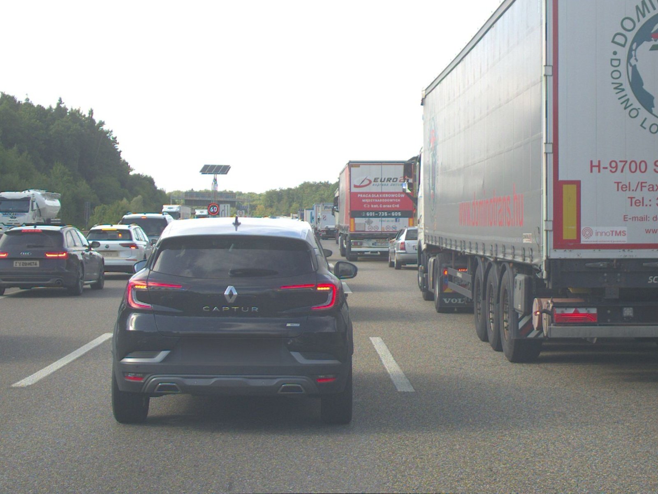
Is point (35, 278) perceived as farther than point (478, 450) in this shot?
Yes

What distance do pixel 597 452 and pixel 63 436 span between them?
3.75 meters

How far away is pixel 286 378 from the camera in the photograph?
32.3 ft

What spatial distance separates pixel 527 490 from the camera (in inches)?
321

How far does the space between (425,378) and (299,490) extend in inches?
234

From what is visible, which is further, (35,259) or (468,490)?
(35,259)

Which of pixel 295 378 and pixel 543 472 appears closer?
pixel 543 472

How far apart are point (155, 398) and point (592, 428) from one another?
3334mm

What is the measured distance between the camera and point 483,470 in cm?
880

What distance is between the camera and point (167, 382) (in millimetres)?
9908

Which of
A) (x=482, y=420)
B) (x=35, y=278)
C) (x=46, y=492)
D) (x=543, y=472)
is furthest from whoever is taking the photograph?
(x=35, y=278)

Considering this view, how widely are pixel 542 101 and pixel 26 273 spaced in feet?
55.4

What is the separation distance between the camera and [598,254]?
41.4 feet

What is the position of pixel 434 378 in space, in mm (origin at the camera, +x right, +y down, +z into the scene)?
(1051, 1294, 13999)

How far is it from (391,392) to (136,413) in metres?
3.26

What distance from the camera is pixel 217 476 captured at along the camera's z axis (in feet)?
28.1

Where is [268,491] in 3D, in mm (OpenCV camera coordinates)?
(-348, 1390, 8083)

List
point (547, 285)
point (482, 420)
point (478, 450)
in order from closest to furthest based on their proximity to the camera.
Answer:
point (478, 450)
point (482, 420)
point (547, 285)

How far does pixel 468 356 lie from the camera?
54.0 feet

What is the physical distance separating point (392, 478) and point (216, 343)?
1.96m

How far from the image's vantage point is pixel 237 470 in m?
8.77

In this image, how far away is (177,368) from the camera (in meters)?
9.90

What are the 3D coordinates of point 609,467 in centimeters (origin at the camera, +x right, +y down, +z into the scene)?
(180, 141, 905)
